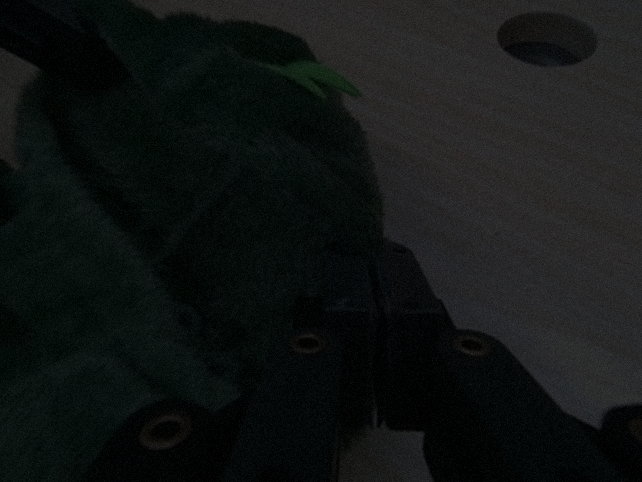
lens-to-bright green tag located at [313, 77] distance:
10.3 cm
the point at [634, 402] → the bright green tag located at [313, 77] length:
13.9 cm
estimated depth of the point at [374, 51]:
24.2 cm
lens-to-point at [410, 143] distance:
20.2 cm
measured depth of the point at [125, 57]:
11.6 cm
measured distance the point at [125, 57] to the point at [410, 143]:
12.7 cm
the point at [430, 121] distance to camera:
20.8 cm
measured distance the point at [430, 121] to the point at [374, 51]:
6.3 cm
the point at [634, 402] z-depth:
13.6 cm
